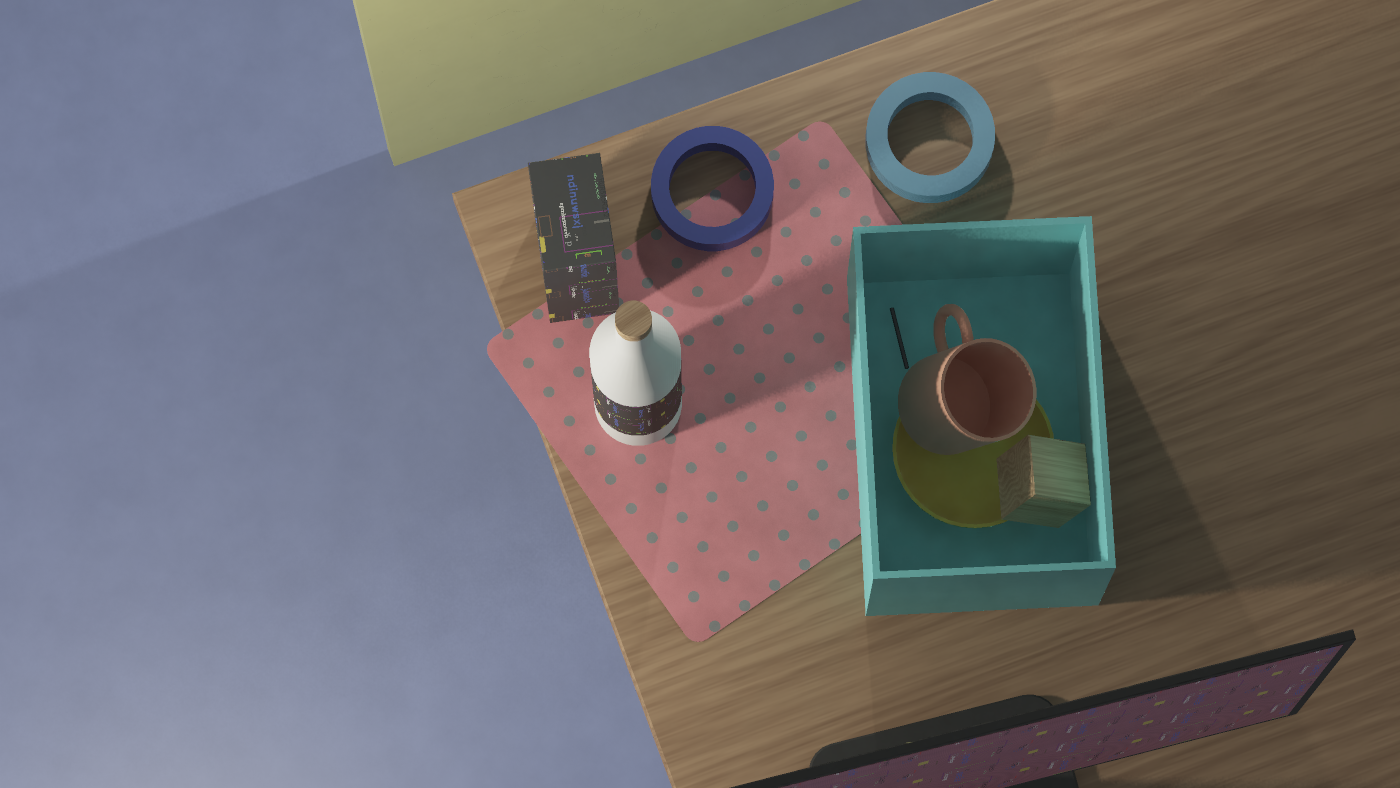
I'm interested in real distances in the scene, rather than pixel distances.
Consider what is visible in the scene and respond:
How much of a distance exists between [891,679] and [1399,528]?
0.459 m

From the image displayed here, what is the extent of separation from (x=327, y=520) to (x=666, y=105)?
1.892ft

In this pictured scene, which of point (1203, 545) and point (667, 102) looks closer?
point (1203, 545)

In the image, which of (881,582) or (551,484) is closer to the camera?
(881,582)

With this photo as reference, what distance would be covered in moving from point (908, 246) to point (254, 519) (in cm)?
115.9

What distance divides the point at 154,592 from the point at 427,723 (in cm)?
31.9

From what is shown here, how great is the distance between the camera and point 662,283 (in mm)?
3990

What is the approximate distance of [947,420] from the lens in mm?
3814

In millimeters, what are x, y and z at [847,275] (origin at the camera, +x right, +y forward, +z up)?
(128, 3976, 103)

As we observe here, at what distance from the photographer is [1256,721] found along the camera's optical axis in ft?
12.294

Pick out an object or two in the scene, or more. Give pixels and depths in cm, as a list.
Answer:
- box (574, 237): 381.5 cm
- mug (965, 391): 391.4 cm

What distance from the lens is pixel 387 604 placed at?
188.24 inches

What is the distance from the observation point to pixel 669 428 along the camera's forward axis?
3944 millimetres

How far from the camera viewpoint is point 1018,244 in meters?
3.884

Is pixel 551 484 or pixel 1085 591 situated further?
pixel 551 484

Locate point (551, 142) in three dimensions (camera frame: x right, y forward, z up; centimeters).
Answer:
(-15.9, 489.6, 26.9)

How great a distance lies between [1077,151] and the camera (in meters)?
4.019

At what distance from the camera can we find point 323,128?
4.899m
